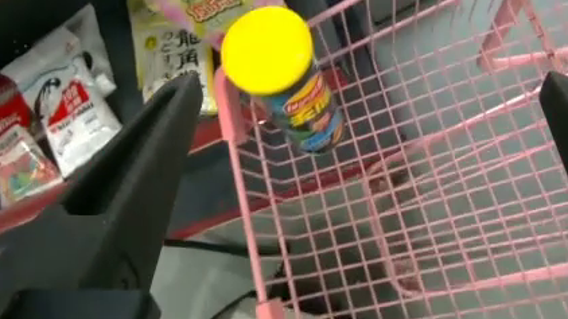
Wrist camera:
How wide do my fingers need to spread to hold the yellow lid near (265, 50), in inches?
Roughly 2.7 in.

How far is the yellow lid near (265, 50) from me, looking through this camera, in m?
Roughly 0.330 m.

